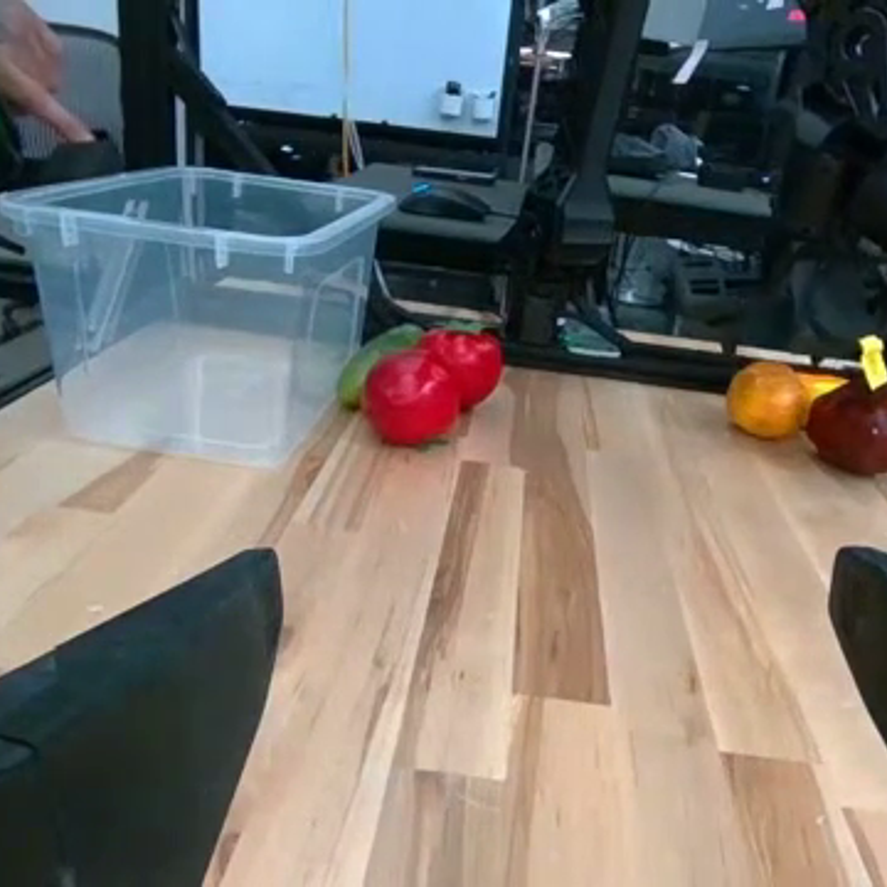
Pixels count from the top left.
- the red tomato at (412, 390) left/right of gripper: left
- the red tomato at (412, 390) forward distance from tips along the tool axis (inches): 16.6
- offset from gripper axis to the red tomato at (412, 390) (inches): left 2.6, then down 3.9
